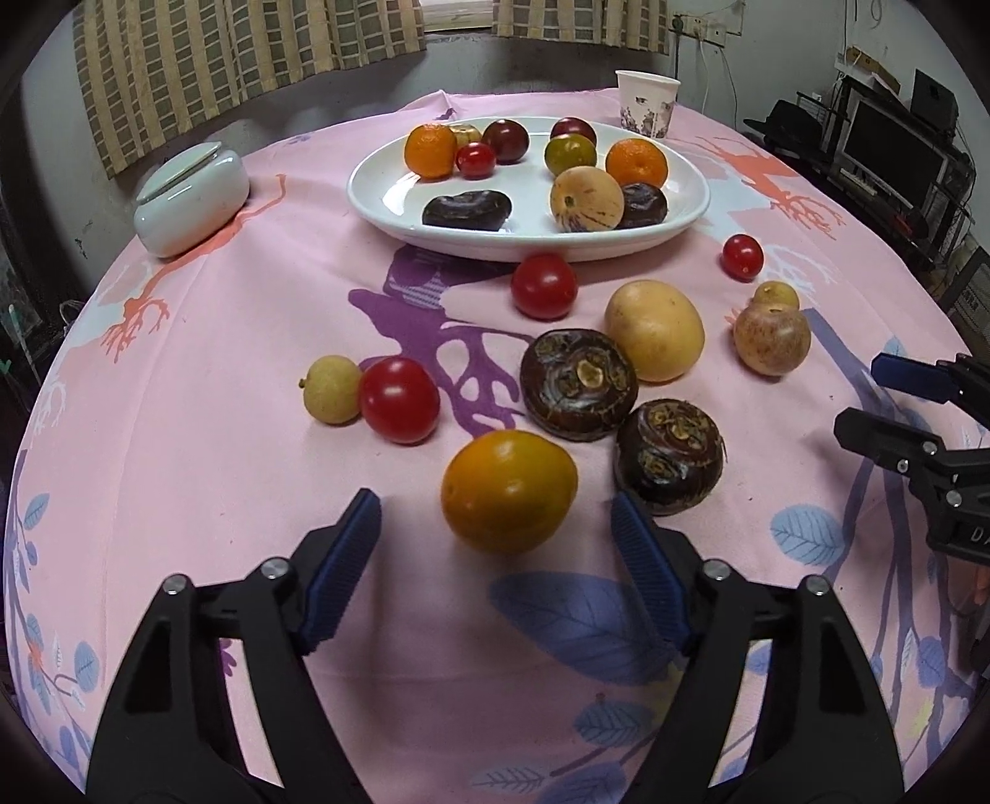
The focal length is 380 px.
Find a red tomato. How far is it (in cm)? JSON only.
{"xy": [396, 392], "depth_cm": 12.8}
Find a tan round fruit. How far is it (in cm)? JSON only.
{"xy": [651, 319], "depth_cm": 13.7}
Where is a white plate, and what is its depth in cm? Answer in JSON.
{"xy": [390, 196], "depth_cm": 24.5}
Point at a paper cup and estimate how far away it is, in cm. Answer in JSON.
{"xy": [648, 96], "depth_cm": 28.0}
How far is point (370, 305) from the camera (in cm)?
16.9
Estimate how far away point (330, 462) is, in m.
0.137
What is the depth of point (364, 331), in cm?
16.5
